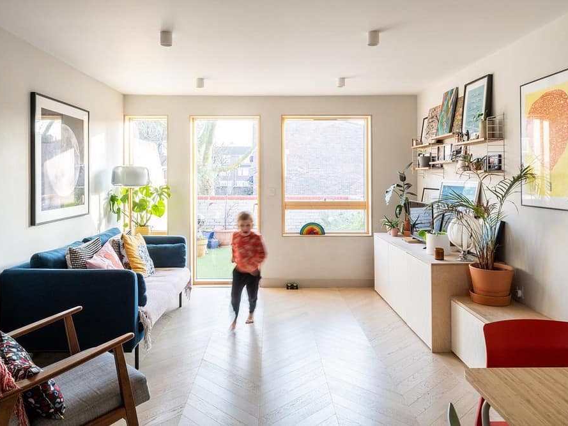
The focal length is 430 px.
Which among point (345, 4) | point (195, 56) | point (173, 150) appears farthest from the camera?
point (173, 150)

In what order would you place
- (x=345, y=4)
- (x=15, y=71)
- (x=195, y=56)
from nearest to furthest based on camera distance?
1. (x=345, y=4)
2. (x=15, y=71)
3. (x=195, y=56)

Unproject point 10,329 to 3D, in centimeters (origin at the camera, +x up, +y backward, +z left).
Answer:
(-85, -309, 201)

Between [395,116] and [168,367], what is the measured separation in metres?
4.25

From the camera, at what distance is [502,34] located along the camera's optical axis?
335 cm

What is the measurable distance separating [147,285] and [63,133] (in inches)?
63.7

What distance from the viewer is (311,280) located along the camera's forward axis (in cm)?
580

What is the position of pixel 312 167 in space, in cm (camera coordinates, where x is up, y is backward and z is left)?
(63, -592, -39)

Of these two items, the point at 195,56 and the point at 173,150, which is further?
the point at 173,150

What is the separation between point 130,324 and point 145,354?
56cm

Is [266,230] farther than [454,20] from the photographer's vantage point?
Yes

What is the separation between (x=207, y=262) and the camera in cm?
595

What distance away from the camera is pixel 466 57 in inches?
157

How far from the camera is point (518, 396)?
1364 mm

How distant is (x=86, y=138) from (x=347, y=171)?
3.31 m

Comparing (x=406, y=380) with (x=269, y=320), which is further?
(x=269, y=320)

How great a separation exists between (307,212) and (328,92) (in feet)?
5.30

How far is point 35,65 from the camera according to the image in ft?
11.5

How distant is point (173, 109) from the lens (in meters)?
5.66

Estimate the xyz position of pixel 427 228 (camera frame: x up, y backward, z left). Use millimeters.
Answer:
(-168, -4744, -1575)

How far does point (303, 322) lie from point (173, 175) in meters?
2.69

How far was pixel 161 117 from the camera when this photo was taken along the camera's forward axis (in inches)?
224

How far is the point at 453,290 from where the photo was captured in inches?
141
